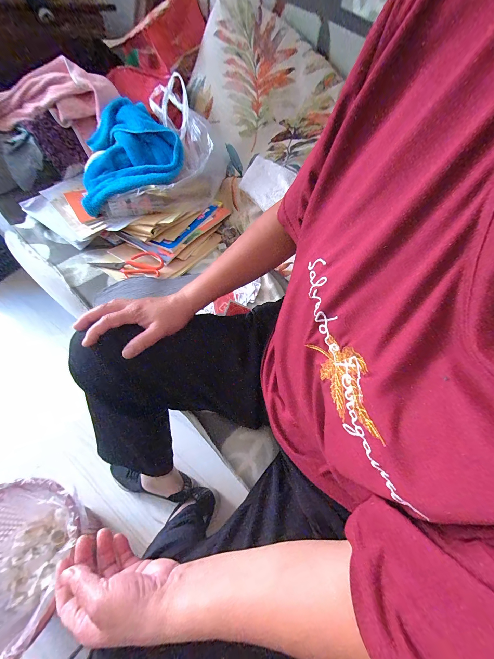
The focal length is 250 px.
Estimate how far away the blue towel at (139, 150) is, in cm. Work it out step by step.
Opposite edges: (141, 103), (91, 216)
True span across the view ~ 29.7 cm
Apparent span = sqrt((141 - 91)**2 + (216 - 103)**2) = 124 px
Depth = focal length * true span / apparent span = 250 * 29.7 / 124 = 59.9 cm
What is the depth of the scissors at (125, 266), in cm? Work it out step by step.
Opposite edges: (88, 263), (164, 262)
True span across the view ~ 17.8 cm
Apparent span = sqrt((164 - 88)**2 + (263 - 262)**2) = 76 px
Depth = focal length * true span / apparent span = 250 * 17.8 / 76 = 58.6 cm
